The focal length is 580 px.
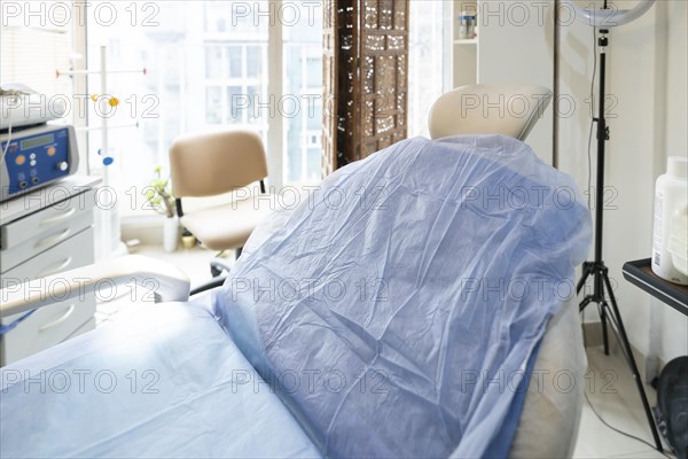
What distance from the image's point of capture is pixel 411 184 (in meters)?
1.23

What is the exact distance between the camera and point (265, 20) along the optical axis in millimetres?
3340

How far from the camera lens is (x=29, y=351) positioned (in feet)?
5.82

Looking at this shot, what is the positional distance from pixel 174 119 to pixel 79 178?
1868mm

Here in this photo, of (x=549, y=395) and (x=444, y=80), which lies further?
(x=444, y=80)

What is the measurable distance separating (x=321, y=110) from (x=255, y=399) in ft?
8.58

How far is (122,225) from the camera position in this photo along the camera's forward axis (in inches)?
153

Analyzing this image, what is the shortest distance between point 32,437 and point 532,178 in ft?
3.14

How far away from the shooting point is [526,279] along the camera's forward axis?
0.93 metres

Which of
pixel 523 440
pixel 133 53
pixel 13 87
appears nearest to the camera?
pixel 523 440

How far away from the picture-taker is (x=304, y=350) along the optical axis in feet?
3.39

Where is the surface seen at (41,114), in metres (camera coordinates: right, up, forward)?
(-1.02, 0.39, 1.97)

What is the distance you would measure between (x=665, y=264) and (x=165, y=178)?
317cm

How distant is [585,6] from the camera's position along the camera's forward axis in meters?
2.24

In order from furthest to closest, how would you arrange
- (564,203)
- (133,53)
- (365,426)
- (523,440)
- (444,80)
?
(133,53) → (444,80) → (564,203) → (365,426) → (523,440)

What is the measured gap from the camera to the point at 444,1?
120 inches

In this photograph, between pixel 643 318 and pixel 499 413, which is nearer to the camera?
pixel 499 413

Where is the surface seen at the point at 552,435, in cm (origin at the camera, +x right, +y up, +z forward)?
(26, -26, 73)

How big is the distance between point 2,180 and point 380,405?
4.73 ft

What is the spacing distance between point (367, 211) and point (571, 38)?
4.86ft

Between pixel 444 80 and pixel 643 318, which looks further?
pixel 444 80

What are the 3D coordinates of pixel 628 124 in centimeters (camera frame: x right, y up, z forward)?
(109, 40, 222)

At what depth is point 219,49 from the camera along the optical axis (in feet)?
12.5
